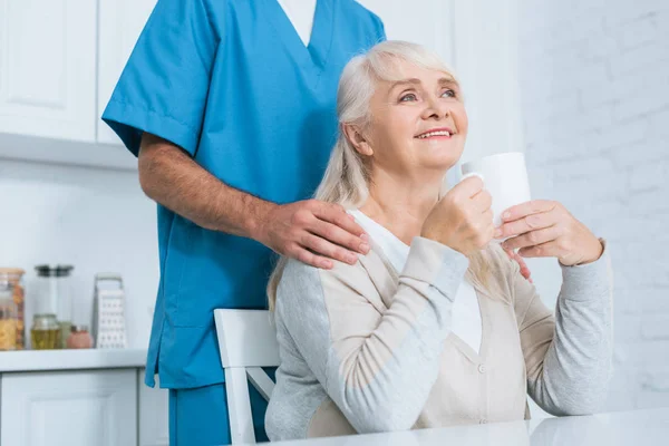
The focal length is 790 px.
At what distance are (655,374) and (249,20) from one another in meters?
1.46

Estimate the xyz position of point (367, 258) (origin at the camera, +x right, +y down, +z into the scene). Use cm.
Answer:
(5, 5, 109)

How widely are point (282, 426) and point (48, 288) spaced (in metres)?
1.34

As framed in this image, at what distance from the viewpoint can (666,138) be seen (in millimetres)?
2094

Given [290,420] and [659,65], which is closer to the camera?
[290,420]

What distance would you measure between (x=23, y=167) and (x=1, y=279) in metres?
0.36

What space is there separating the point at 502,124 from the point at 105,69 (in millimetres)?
1214

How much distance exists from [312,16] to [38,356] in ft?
3.20

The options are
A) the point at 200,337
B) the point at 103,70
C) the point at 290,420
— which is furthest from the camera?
the point at 103,70

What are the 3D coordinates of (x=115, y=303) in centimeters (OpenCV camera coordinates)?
(-62, 23, 223)

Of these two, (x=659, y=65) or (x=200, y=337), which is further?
(x=659, y=65)

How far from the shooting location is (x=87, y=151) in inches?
86.5

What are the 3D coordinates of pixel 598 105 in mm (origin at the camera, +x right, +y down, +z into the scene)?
(768, -342, 2295)

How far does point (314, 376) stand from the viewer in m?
1.07

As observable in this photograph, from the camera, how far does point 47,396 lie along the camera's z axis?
181cm

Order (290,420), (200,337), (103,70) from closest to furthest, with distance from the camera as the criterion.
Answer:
(290,420) → (200,337) → (103,70)

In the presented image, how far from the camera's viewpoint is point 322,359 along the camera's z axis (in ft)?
3.26

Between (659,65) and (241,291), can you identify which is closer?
(241,291)

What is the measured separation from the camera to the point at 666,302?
6.81 feet

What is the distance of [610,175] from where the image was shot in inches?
88.1

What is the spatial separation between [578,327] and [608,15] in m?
1.45

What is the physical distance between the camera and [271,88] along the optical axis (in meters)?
1.39

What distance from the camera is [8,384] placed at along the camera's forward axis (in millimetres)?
1764
